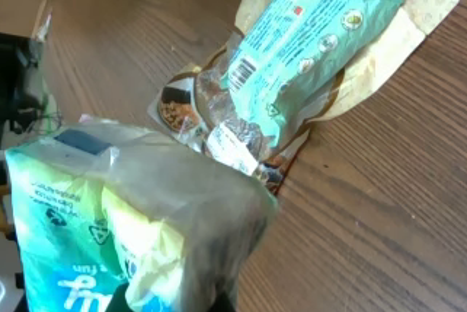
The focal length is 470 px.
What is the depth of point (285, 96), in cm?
30.4
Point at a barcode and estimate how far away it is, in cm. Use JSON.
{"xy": [245, 67], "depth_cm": 32.8}
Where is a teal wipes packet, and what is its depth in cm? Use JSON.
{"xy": [329, 13], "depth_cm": 28.8}
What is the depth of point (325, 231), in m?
0.329
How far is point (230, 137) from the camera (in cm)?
35.8
